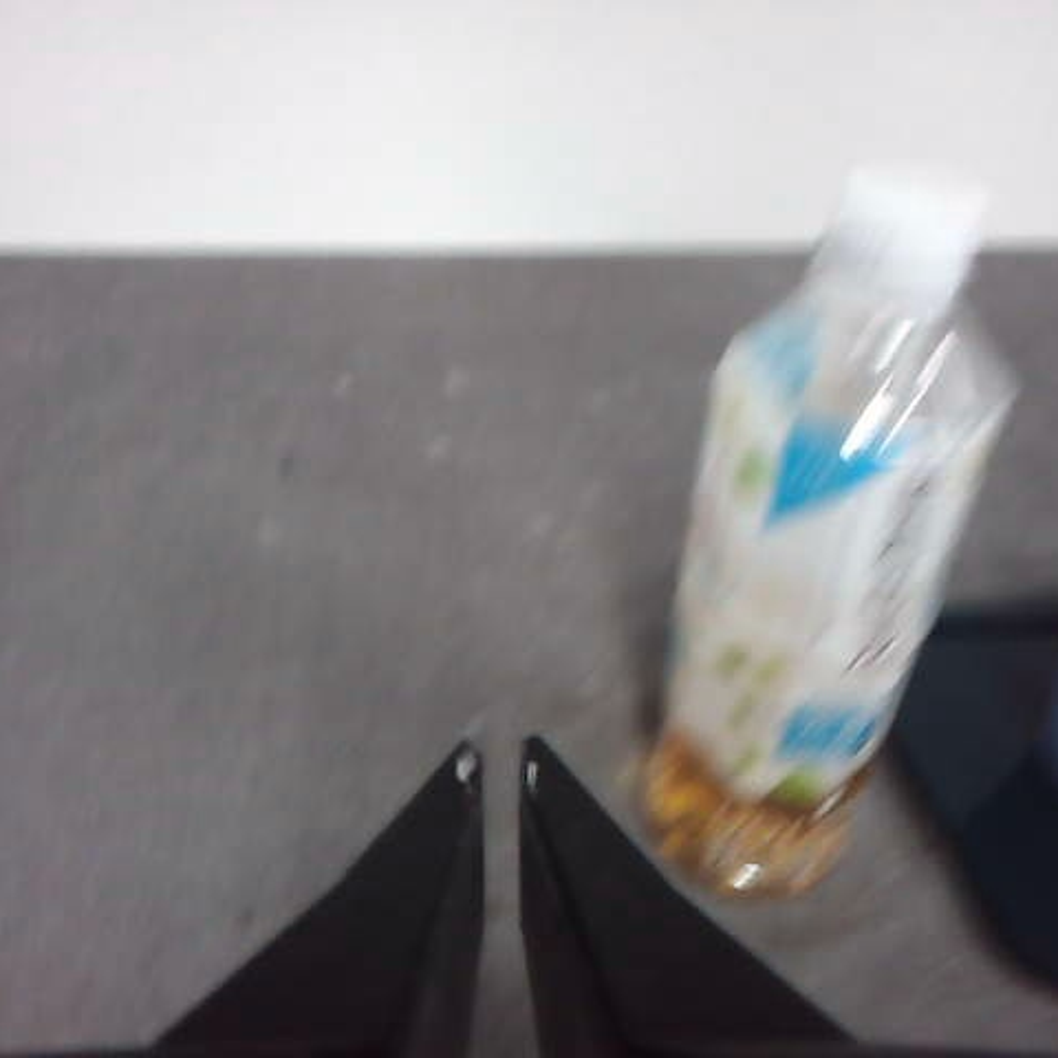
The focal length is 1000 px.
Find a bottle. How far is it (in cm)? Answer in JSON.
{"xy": [862, 397], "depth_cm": 21.1}
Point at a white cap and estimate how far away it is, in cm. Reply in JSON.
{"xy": [900, 236], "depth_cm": 20.0}
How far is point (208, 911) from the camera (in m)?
0.30
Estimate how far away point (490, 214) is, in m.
0.71
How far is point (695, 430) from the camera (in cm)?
53.2
